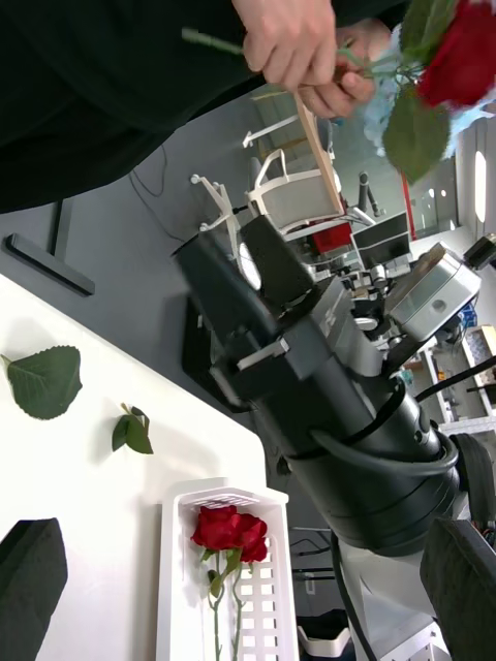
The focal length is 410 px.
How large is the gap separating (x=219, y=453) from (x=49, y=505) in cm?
42.7

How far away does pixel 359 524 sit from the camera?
0.221m

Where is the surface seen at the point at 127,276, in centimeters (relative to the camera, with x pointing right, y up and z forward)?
(-59.8, 27.6, 205.3)

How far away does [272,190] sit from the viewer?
2908 millimetres

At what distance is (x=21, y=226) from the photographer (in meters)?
1.497

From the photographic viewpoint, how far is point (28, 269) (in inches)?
58.38

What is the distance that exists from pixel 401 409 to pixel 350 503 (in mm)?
58

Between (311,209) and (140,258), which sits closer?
(140,258)

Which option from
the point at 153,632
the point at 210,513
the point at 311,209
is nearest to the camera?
the point at 153,632

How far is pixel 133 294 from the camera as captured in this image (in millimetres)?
2062

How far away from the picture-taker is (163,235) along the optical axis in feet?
8.240

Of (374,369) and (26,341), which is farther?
(26,341)

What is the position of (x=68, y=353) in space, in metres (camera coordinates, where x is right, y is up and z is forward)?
(-0.207, -0.027, 0.473)

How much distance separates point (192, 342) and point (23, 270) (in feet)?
3.497

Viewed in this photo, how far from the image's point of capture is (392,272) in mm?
2422

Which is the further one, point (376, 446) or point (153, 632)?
point (153, 632)

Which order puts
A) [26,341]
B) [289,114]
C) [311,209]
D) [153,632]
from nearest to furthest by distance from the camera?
[26,341] < [153,632] < [311,209] < [289,114]

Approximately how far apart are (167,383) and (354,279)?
209.1cm

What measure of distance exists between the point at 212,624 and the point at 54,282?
1347 mm

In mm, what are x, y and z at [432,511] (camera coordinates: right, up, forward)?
(100, -97, 215)

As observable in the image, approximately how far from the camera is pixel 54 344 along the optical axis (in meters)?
0.508

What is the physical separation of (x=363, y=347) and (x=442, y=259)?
0.063m

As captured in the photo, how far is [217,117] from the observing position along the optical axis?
4247 mm
